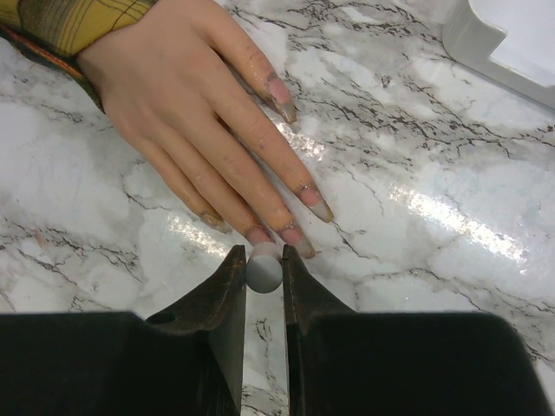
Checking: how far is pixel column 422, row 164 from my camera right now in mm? 176
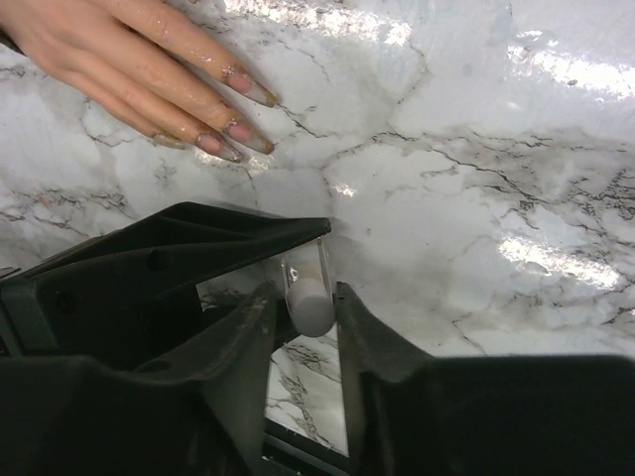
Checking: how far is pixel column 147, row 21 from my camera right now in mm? 167
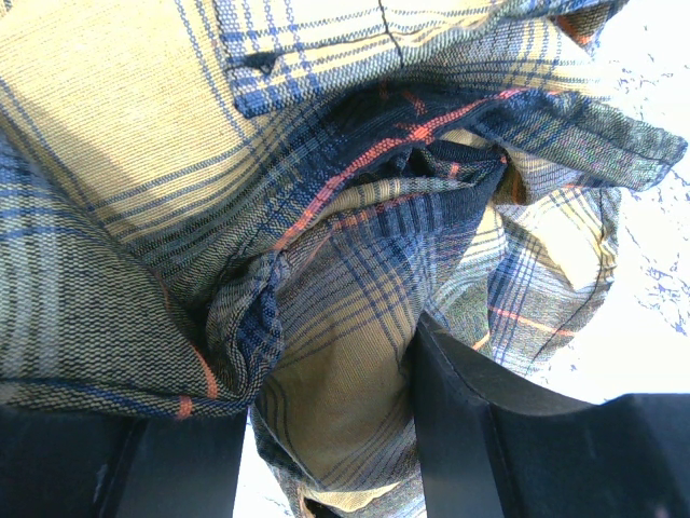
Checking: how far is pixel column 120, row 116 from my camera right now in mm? 68
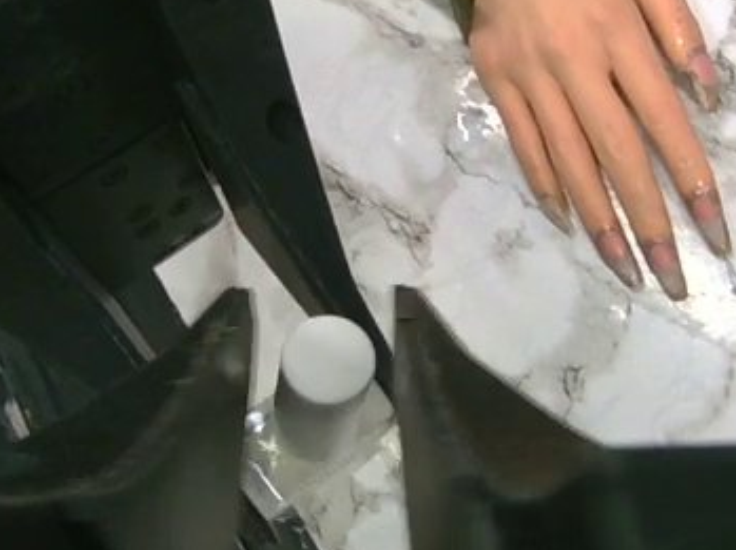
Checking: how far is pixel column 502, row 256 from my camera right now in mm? 345
